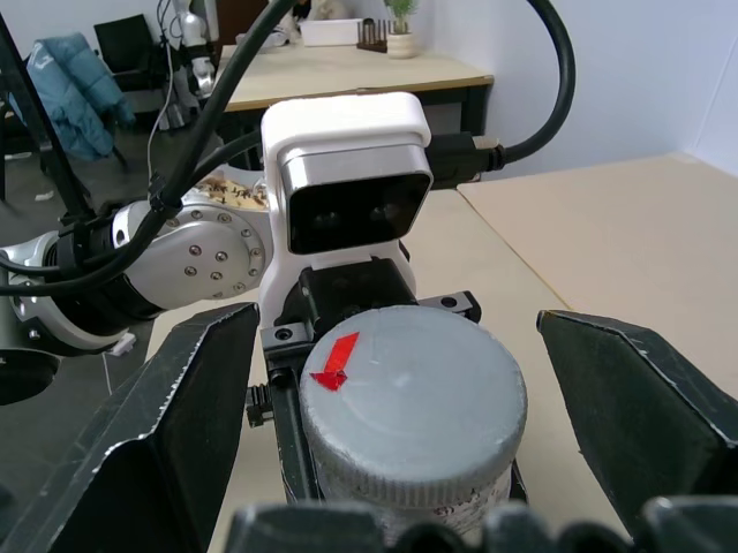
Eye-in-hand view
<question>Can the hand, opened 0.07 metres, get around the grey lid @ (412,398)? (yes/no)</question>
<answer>yes</answer>
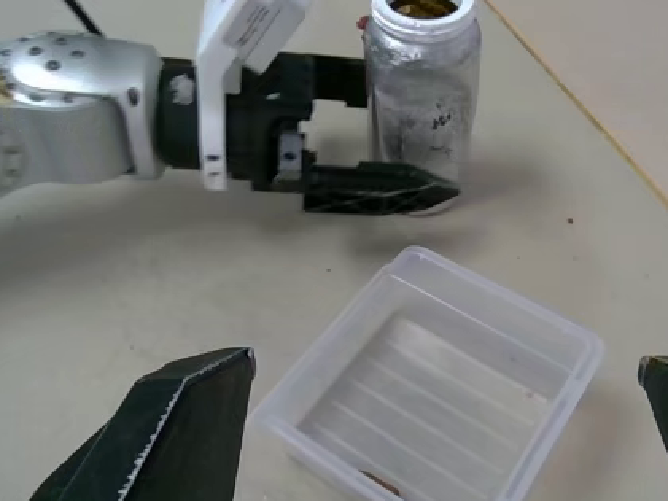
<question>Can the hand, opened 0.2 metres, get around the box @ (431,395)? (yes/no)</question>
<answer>yes</answer>
